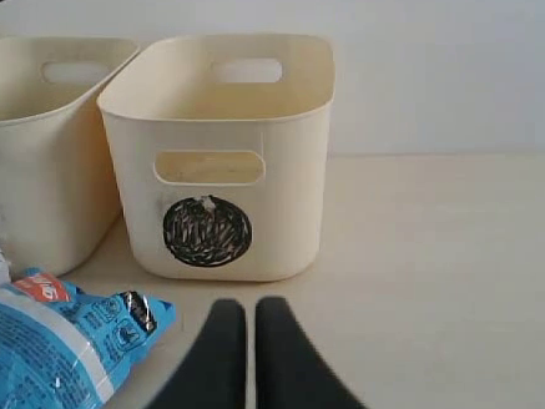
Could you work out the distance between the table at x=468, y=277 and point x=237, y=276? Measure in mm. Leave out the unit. 182
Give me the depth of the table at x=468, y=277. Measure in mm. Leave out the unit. 495
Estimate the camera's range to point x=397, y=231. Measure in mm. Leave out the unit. 556
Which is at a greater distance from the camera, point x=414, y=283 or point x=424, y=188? point x=424, y=188
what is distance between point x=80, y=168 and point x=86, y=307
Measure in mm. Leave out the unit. 142
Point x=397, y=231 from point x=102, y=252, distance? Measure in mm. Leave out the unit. 261
